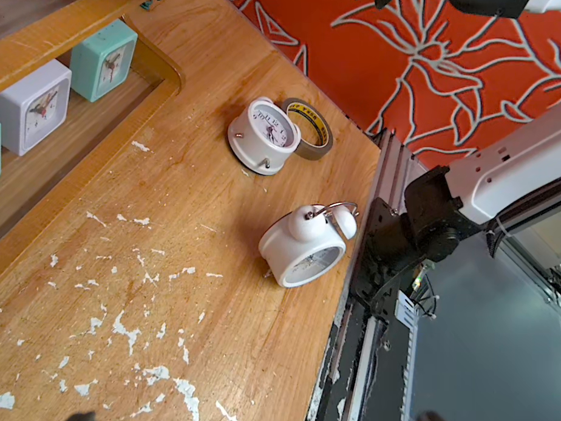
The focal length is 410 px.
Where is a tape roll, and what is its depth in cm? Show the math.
Pixel: (310, 112)
Edge pixels: (298, 98), (320, 159)
Apparent size = √((320 - 298)² + (159 - 98)²) = 65 px
Physical size ≈ 10.6 cm
Distance from the camera = focal length × physical size / apparent size = 410 × 10.6 / 65 = 66.9 cm
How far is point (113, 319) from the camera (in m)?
0.342
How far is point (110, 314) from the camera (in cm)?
34.3
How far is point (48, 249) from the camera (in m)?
0.341
